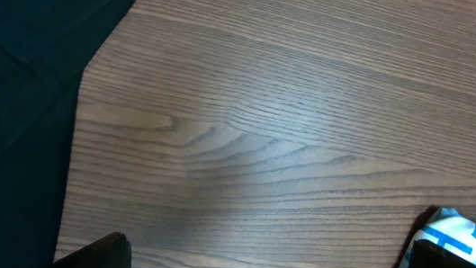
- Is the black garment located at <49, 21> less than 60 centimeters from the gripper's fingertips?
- Yes
